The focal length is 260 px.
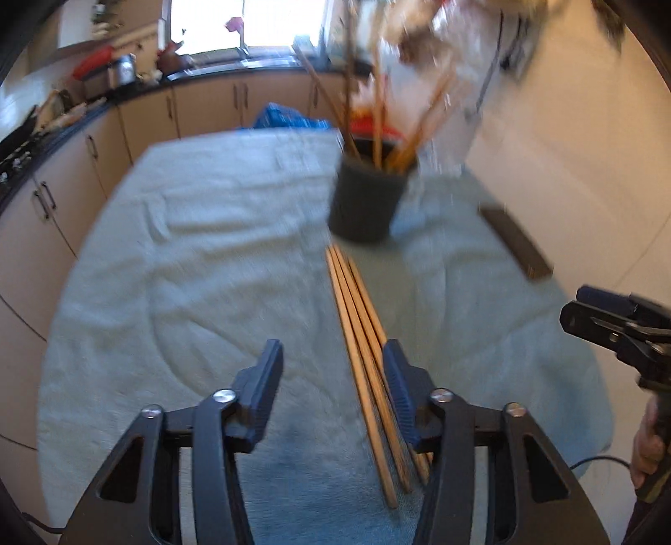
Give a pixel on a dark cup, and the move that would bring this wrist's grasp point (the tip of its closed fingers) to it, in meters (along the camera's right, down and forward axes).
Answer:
[367, 201], offset (0.033, -0.110, 0.109)

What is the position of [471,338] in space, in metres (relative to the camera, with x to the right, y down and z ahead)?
(0.138, 0.059, 0.229)

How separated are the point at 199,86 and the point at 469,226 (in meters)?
1.379

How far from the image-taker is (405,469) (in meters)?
0.147

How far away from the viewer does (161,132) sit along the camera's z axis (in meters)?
1.019

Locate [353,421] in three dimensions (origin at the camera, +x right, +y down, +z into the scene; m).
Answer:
(0.015, 0.104, 0.170)

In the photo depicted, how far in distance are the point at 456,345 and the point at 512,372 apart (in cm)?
7.6

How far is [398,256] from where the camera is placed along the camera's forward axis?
0.284m

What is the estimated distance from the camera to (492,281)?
28.4 cm

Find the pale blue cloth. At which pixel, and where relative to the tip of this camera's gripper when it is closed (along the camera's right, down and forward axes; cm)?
(210,252), offset (-12.9, -6.4, 11.8)

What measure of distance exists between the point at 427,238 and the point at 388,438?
0.242m

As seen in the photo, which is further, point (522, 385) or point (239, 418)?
point (522, 385)

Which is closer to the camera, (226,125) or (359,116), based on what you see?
(359,116)

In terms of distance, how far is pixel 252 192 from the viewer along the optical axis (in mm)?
322

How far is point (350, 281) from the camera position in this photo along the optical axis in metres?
0.245

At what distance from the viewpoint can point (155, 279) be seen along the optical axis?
215 millimetres

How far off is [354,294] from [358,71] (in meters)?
1.404

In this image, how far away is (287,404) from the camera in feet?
0.562
